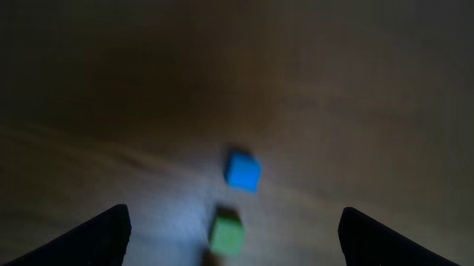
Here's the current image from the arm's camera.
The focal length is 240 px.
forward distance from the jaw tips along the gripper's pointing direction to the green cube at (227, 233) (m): 0.074
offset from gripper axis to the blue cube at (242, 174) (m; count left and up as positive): (-0.003, -0.052)
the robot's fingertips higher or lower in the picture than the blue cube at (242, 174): lower
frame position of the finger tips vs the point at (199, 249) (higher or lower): higher
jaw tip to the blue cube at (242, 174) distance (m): 0.116
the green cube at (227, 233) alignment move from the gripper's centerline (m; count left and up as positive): (+0.009, -0.094)
